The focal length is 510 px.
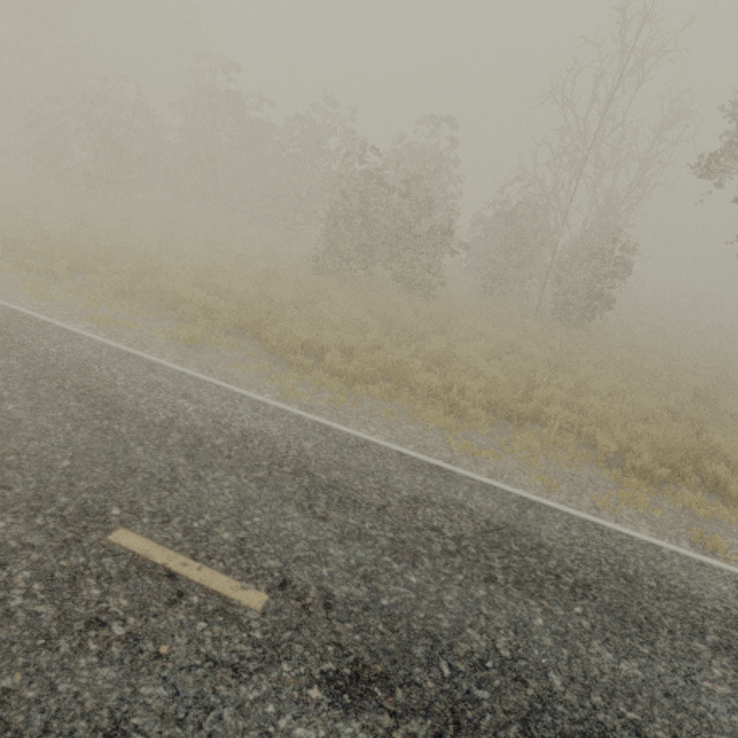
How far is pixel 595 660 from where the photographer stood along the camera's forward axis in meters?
4.48

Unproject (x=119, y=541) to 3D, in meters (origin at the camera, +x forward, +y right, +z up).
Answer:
(4.48, -2.15, -1.48)

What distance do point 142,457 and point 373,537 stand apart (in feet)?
8.81

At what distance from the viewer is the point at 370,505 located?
5.88 m

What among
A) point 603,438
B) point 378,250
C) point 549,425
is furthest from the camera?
point 378,250

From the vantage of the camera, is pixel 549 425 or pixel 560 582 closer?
pixel 560 582

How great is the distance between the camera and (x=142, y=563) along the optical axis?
431cm

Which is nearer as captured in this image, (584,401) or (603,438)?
(603,438)

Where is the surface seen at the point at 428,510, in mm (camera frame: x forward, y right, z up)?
(6082, 700, -1655)

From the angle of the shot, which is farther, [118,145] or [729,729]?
[118,145]

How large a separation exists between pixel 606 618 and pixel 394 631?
7.33ft

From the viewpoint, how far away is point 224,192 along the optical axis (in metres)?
26.0

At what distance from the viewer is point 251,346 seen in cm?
1057

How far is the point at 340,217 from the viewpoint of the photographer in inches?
707

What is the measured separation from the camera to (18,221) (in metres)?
14.2

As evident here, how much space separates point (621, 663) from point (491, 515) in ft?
6.83

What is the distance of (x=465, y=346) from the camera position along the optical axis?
43.8ft

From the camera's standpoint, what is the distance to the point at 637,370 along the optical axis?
1547cm

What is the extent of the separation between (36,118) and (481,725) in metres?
26.9

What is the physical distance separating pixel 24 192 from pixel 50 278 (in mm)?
11604

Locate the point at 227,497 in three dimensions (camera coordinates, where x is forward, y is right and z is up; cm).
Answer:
(539, -147, -133)

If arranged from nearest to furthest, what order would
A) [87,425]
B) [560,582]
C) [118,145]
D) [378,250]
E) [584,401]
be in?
[560,582], [87,425], [584,401], [378,250], [118,145]

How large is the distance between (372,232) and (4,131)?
21.3 m
